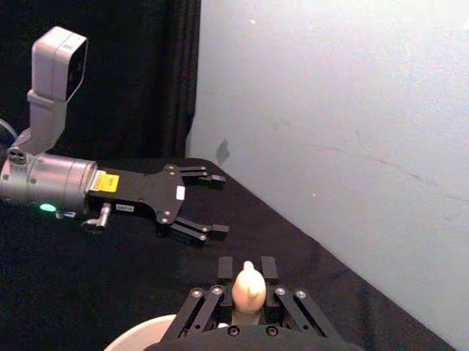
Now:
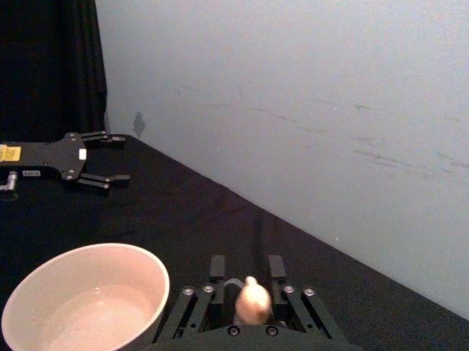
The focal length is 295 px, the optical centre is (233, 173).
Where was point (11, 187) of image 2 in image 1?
[103, 223]
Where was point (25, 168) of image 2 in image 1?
[119, 202]
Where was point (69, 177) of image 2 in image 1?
[164, 220]
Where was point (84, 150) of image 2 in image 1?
[182, 188]
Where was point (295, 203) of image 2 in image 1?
[416, 285]
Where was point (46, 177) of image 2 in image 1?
[139, 215]
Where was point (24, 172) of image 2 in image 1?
[117, 205]
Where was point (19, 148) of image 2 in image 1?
[117, 177]
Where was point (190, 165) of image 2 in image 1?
[275, 207]
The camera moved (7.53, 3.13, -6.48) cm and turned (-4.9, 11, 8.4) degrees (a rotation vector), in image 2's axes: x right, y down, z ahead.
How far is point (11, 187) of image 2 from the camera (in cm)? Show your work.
Match in image 1: (103, 223)
Lens distortion: small
Without the rotation = (103, 223) rotated by (4.9, -11, -8.4) degrees = (39, 226)
Parallax in y = 226 - 187 = 39 px
Pixels from centre = 226 - 173 = 53 px
Depth = (focal length · move down - pixels from centre · move ahead) / parallax = (295 · 3.13 - 53 · (-6.48)) / 39 = (923.35 - (-343.44)) / 39 = 1266.79 / 39 = 32.5 cm
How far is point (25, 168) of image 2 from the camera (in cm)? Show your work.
Match in image 1: (119, 202)
Lens distortion: small
Without the rotation = (119, 202) rotated by (4.9, -11, -8.4) degrees = (53, 201)
Parallax in y = 201 - 168 = 33 px
Pixels from centre = 201 - 173 = 28 px
Depth = (focal length · move down - pixels from centre · move ahead) / parallax = (295 · 3.13 - 28 · (-6.48)) / 33 = (923.35 - (-181.44)) / 33 = 1104.79 / 33 = 33.5 cm
